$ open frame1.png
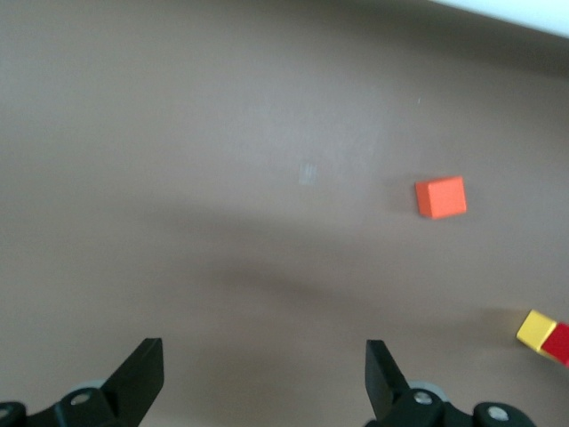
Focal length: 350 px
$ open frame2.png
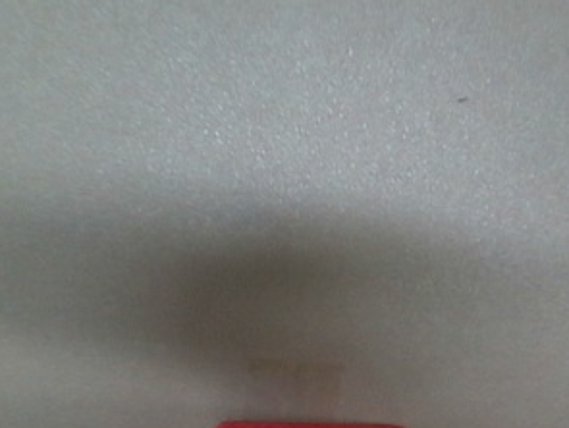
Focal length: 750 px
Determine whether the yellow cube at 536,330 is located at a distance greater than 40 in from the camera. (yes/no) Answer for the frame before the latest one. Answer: No
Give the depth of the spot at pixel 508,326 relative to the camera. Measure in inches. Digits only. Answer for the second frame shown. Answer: 7.3
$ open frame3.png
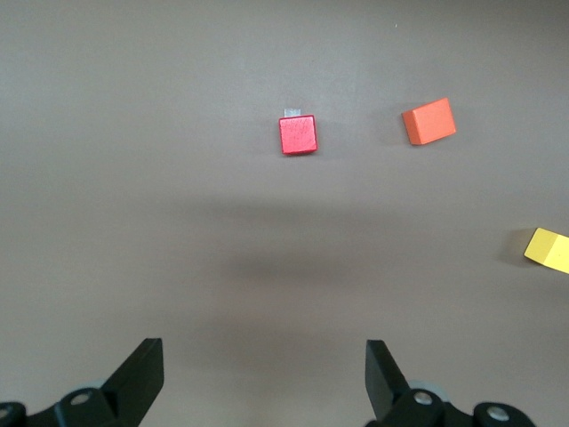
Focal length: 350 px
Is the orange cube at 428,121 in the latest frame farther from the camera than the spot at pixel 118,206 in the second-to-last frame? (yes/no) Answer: Yes
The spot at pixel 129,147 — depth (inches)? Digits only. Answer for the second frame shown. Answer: 7.4
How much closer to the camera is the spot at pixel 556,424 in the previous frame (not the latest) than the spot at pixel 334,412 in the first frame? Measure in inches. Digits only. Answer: 15.1
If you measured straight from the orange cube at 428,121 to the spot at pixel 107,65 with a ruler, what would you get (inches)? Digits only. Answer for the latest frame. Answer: 18.6
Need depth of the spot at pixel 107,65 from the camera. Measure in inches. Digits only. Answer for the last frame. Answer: 20.0
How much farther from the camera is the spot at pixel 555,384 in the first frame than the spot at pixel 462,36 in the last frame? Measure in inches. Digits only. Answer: 3.2
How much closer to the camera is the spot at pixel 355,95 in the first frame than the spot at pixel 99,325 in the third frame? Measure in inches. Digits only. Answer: 3.6
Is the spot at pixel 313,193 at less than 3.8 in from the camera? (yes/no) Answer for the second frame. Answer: No
